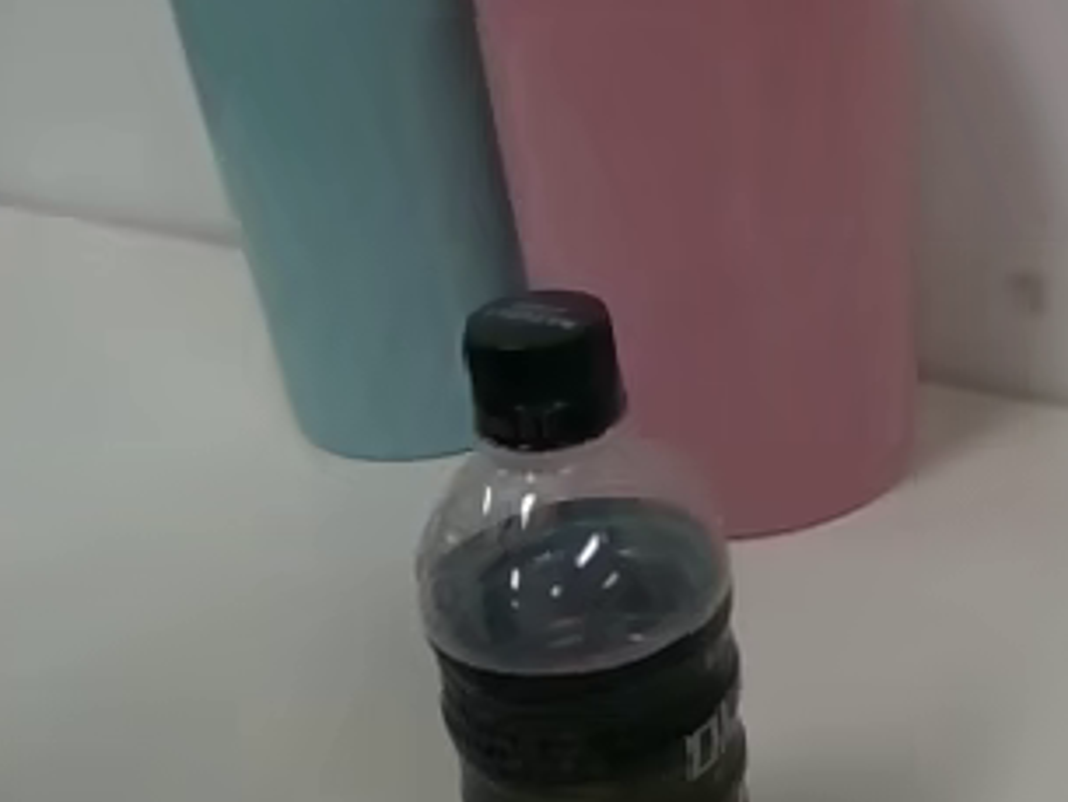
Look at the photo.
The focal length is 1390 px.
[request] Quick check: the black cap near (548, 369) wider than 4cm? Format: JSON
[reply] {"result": false}
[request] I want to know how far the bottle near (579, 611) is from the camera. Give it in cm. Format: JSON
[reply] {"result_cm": 27.8}
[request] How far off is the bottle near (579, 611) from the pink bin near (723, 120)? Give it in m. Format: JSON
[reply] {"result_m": 0.232}
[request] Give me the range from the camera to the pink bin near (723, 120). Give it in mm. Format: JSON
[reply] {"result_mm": 454}
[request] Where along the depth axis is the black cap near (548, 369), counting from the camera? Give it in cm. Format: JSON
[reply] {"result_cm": 26.6}
